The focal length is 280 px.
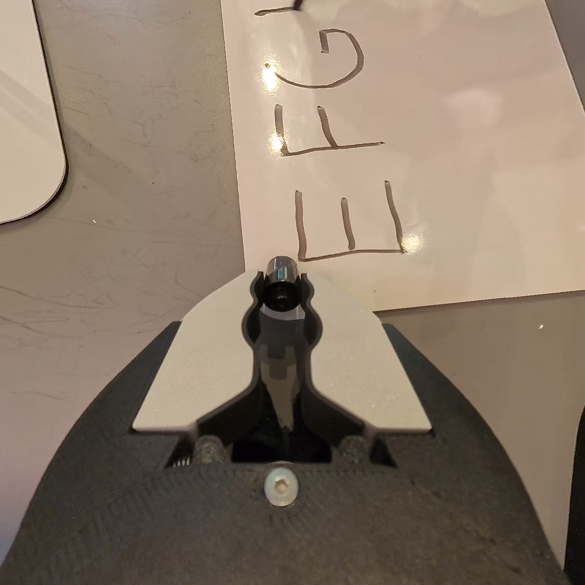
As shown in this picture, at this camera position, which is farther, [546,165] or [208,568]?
[546,165]

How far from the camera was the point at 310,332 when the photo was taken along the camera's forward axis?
105 mm

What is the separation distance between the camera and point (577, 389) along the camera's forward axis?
0.153 metres

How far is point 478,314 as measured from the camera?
0.512ft

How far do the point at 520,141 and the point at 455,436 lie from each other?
0.205 m

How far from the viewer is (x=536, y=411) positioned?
14.8 cm

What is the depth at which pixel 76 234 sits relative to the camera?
0.143 metres

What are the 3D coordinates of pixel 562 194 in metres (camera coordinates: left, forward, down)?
(-0.165, 0.177, -0.060)

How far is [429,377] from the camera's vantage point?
7.5 centimetres

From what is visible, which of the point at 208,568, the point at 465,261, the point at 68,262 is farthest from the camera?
the point at 465,261

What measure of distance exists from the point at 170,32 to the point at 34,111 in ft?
0.312

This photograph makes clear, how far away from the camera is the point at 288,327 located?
0.473ft

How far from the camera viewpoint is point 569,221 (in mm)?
174

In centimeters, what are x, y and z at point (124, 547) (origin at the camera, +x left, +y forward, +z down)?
(2.6, 4.0, 3.9)

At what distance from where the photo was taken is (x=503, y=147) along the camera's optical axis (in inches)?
7.09

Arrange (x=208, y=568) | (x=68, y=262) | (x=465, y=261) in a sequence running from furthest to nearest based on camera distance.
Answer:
(x=465, y=261)
(x=68, y=262)
(x=208, y=568)

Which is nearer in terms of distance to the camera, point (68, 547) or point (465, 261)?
point (68, 547)

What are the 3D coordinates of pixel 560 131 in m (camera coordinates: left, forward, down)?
(-0.172, 0.187, -0.103)

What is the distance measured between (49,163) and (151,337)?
0.366 feet

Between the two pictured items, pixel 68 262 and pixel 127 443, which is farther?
pixel 68 262

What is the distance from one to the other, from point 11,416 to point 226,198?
14.9 cm

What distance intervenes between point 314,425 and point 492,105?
0.747 feet

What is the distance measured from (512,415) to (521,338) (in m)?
0.041
